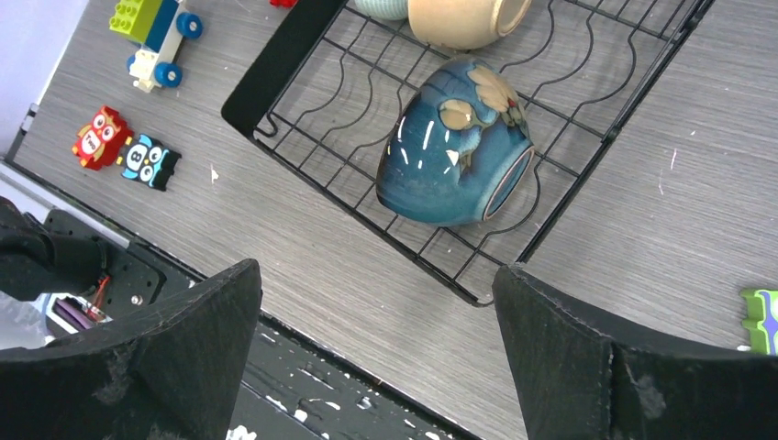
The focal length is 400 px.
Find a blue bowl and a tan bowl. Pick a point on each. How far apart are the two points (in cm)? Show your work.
Blue bowl: pixel (461, 151), depth: about 23.1 cm
Tan bowl: pixel (461, 25), depth: about 29.4 cm
Difference across the image: about 10.7 cm
Depth difference = 29.4 - 23.1 = 6.3 cm
Distance = sqrt(difference across the image^2 + depth difference^2) = sqrt(10.7^2 + 6.3^2) = 12.4 cm
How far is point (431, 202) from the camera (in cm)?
25.0
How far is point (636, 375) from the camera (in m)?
0.067
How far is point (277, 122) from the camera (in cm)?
41.4
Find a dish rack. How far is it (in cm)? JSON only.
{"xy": [341, 68], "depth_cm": 40.2}
